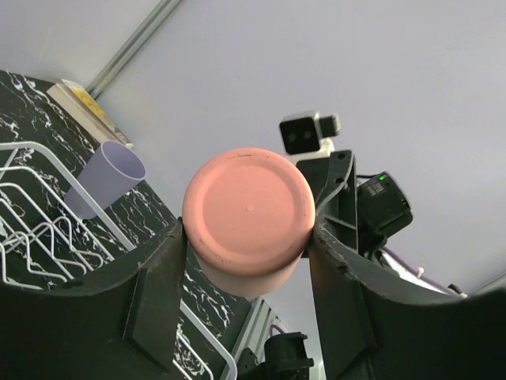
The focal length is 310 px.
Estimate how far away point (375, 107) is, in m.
0.726
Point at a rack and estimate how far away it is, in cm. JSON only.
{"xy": [39, 243], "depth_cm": 43.3}
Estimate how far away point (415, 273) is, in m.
0.430
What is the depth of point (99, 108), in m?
0.787
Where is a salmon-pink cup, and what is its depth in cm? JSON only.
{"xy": [248, 203], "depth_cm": 13.7}
